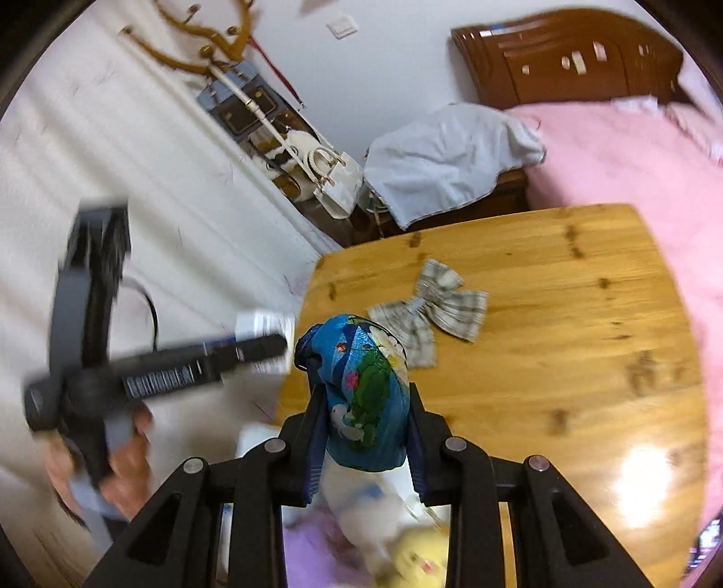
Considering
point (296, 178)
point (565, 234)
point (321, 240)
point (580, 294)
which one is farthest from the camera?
point (321, 240)

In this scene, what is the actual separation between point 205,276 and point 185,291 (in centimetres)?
5.5

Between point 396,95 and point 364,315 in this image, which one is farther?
point 396,95

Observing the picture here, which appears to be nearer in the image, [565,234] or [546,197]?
[565,234]

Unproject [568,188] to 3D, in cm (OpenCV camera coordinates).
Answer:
(48.7, -30.9, 48.1)

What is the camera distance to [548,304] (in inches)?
12.01

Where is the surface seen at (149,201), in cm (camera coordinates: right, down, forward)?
(-39.2, -21.2, 36.5)

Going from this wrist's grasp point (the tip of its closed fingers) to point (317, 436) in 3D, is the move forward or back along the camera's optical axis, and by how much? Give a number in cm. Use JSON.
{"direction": "back", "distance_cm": 3.8}

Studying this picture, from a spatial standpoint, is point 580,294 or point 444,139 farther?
point 444,139

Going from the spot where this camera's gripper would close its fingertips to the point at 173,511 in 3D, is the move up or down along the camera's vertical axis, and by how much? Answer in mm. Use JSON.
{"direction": "down", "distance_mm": 18}

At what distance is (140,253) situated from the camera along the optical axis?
0.367 m

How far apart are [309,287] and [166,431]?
0.385m

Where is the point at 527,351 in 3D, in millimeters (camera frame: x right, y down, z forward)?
(197, 41, 295)

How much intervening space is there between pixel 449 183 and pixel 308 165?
0.424m

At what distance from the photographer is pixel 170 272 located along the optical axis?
424 millimetres

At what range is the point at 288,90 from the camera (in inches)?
28.47

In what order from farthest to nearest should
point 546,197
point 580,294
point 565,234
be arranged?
1. point 546,197
2. point 565,234
3. point 580,294

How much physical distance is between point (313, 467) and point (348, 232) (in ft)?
3.820

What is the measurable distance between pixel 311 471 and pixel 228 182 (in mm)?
643

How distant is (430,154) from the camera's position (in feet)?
2.352

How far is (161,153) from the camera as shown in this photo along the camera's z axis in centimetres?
36.8

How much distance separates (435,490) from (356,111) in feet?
3.920

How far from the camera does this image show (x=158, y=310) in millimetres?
400

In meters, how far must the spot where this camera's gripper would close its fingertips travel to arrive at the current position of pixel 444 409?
0.222

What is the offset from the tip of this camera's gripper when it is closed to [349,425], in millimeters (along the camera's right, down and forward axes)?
(-7, 4, -31)

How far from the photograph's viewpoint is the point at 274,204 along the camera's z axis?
25.74 inches

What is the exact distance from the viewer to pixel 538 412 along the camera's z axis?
0.255 meters
